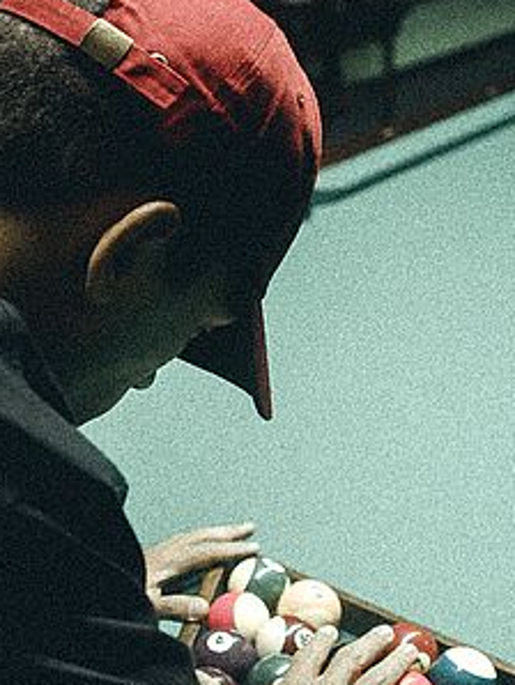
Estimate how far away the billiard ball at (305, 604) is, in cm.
181.1
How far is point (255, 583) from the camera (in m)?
1.847
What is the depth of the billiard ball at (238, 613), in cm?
178.0
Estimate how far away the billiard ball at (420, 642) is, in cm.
173.0
